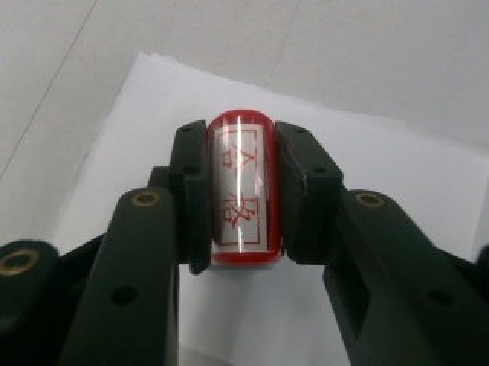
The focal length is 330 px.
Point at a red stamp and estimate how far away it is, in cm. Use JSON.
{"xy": [242, 189], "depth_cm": 10.1}
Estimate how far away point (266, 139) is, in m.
0.107
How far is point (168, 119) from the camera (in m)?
0.141
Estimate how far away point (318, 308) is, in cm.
12.2
